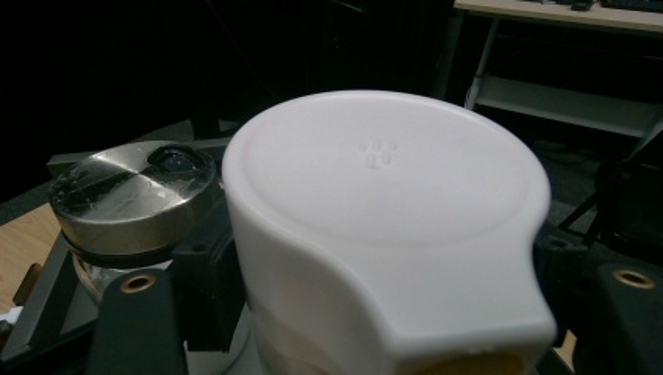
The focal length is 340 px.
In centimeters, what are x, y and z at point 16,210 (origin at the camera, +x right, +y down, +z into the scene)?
(-117.9, 8.6, 126.5)

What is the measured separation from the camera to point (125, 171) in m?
0.103

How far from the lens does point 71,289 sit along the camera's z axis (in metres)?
0.167

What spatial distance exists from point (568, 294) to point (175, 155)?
4.51 inches

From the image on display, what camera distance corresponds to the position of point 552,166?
207.3 centimetres

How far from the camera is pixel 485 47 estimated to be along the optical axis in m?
2.020

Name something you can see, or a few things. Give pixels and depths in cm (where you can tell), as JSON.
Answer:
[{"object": "metal lid", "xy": [129, 194], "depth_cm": 9.5}, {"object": "white lid", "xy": [382, 203]}]

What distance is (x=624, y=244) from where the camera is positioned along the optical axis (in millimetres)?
830

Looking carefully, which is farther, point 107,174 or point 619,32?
point 619,32

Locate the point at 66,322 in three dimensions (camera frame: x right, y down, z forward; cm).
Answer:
(-12.5, 6.4, 15.9)

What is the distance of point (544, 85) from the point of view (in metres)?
2.065

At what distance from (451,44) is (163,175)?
2.412 metres

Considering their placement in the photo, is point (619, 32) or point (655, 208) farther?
point (619, 32)

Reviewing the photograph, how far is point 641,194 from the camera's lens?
2.878ft

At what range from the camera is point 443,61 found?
2265 millimetres

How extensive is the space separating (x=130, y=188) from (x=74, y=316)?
0.115 metres

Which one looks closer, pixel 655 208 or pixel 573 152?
pixel 655 208

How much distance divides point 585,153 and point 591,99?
0.451 meters
